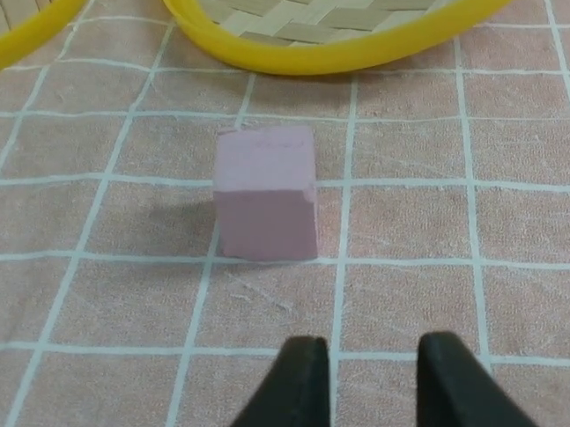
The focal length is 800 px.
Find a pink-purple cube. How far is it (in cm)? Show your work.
Position in the image: (263, 157)
Edge pixels: (262, 129), (267, 260)
Span in pixels = sqrt((267 - 262)^2 + (260 - 129)^2) = 131 px
True span: about 4.8 cm
Distance from the camera = focal length * true span / span in pixels = 800 * 4.8 / 131 = 29.3 cm
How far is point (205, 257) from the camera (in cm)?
29.6
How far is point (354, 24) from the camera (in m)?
0.388
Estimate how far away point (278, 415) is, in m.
0.090
